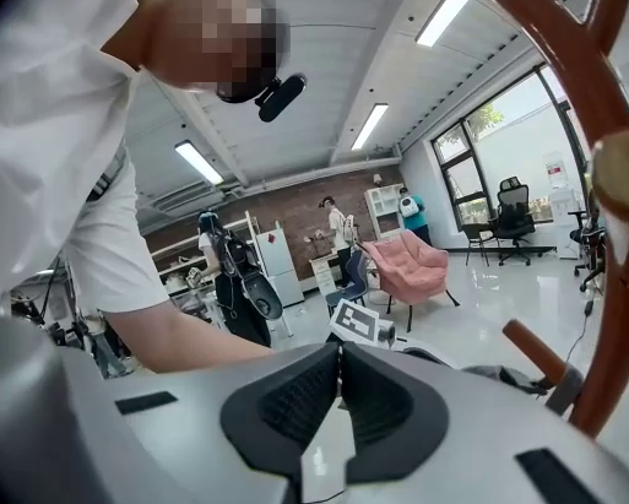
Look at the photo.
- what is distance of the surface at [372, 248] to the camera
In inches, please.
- 78.9 inches
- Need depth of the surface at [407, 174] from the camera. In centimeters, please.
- 428.0 centimeters
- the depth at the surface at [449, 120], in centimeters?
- 257.1 centimeters
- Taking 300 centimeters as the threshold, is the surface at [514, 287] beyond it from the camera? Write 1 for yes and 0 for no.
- 0
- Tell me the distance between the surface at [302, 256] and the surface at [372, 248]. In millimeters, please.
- 2549 millimeters
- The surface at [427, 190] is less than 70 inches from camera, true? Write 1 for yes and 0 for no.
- 0
